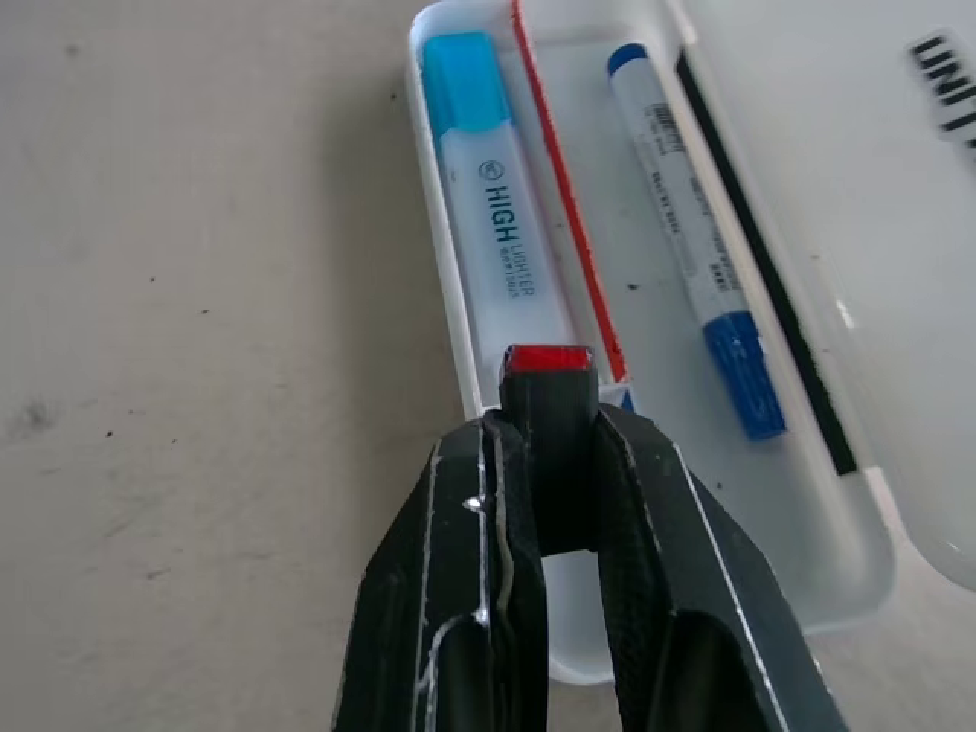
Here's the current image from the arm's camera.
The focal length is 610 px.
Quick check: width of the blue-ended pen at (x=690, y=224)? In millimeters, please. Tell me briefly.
In reality, the blue-ended pen at (x=690, y=224) is 13 millimeters wide.
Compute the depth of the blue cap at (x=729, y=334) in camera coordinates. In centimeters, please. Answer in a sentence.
Seen from the camera, the blue cap at (x=729, y=334) lies at a depth of 15.9 centimeters.
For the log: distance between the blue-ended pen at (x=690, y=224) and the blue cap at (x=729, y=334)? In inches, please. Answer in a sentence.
As the crow flies, the blue-ended pen at (x=690, y=224) to the blue cap at (x=729, y=334) is 1.5 inches.
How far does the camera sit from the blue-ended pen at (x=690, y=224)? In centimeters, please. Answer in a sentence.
Relative to the camera, the blue-ended pen at (x=690, y=224) sits at a depth of 17.6 centimeters.
